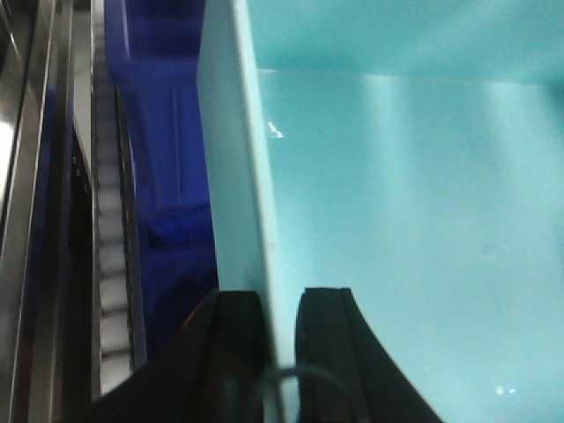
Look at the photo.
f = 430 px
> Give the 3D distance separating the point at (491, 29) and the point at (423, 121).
6.1 centimetres
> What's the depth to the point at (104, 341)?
38.0 centimetres
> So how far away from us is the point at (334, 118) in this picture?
23.7 centimetres
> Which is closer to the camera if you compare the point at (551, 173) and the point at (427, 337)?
The point at (427, 337)
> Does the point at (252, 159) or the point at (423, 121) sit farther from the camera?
The point at (423, 121)
